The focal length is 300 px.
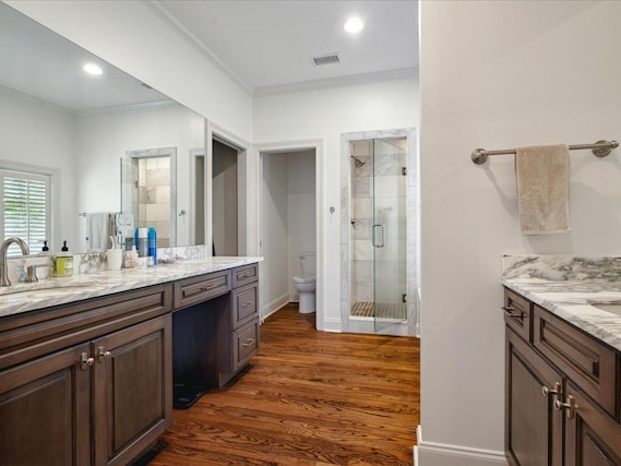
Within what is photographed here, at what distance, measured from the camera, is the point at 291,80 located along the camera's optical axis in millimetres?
3366

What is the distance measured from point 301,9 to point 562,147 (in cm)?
203

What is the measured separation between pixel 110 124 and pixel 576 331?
239 centimetres

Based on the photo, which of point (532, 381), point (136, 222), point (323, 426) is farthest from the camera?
point (136, 222)

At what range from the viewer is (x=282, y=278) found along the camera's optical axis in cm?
461

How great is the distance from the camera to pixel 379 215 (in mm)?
3280

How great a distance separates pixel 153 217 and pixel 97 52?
104cm

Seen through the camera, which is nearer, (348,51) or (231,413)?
(231,413)

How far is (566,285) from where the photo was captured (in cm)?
116

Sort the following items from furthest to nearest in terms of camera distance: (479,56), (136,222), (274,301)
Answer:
(274,301), (136,222), (479,56)

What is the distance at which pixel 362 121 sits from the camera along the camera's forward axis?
3302mm

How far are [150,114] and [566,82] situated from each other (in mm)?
2425

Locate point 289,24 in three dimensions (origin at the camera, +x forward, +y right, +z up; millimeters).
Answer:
(2458, -165, 1694)

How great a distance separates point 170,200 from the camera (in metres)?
2.35

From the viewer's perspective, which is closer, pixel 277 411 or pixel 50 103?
pixel 50 103

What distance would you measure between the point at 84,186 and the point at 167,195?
61 cm

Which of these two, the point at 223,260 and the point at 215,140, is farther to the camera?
the point at 215,140

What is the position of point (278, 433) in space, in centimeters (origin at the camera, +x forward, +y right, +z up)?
(170, -17, -113)

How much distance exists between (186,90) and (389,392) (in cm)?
282

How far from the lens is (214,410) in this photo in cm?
193

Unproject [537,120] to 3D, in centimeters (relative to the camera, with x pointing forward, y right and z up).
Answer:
(133, 103, 51)

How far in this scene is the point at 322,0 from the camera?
2.19m

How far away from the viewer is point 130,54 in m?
2.02
